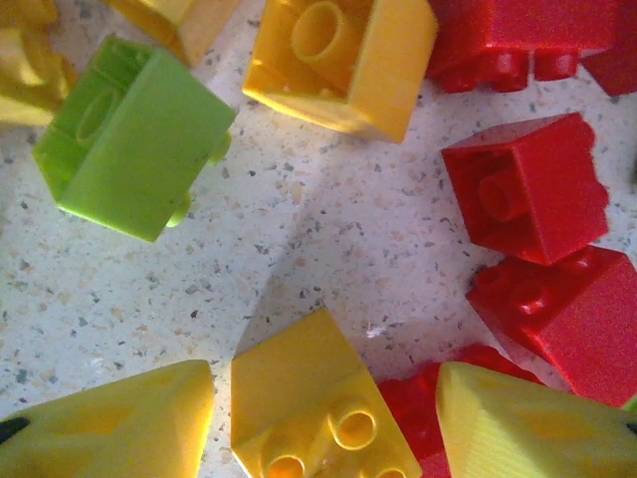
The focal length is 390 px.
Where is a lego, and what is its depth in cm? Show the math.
Position in the image: (129, 149)
Opposite edges: (85, 219), (184, 66)
Apparent span = √((184 - 85)² + (219 - 66)²) = 182 px
True span ≈ 3.2 cm
Depth = focal length × true span / apparent span = 390 × 3.2 / 182 = 6.9 cm
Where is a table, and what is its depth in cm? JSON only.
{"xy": [299, 229], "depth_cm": 11.0}
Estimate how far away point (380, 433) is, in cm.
8.0
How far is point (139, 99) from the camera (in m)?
0.065
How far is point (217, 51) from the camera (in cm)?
9.8
